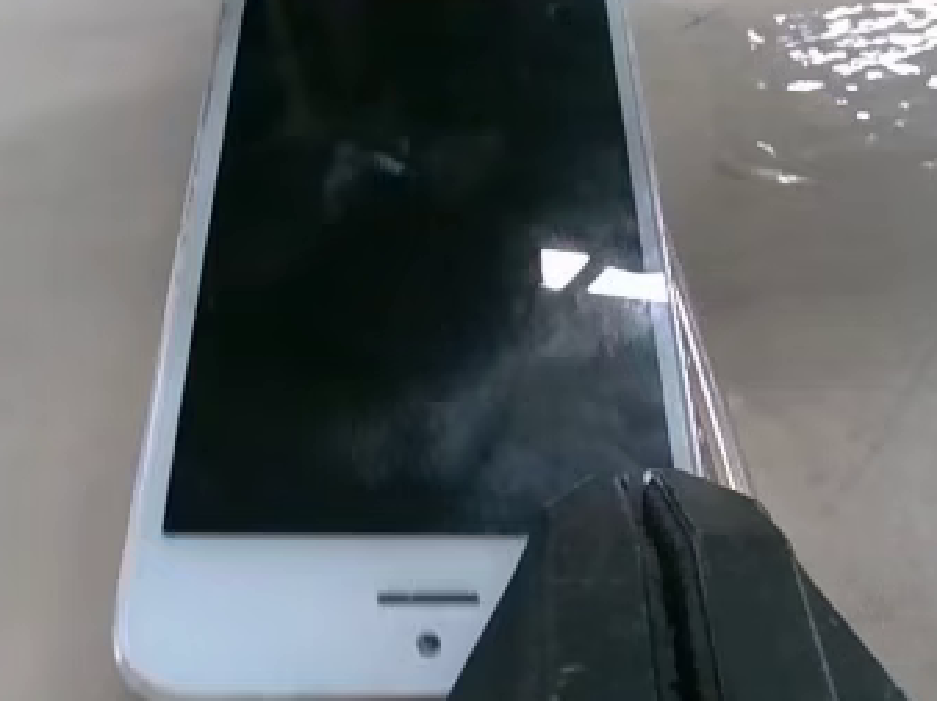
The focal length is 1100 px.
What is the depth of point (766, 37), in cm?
17.9
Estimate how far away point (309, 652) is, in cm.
10.0
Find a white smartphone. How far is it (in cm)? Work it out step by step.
Pixel: (422, 336)
Edges: (169, 289), (681, 370)
Apparent size = √((681 - 169)² + (370 - 289)²) = 518 px
Physical size ≈ 5.7 cm
Distance = focal length × physical size / apparent size = 1100 × 5.7 / 518 = 12.1 cm
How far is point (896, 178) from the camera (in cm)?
15.3
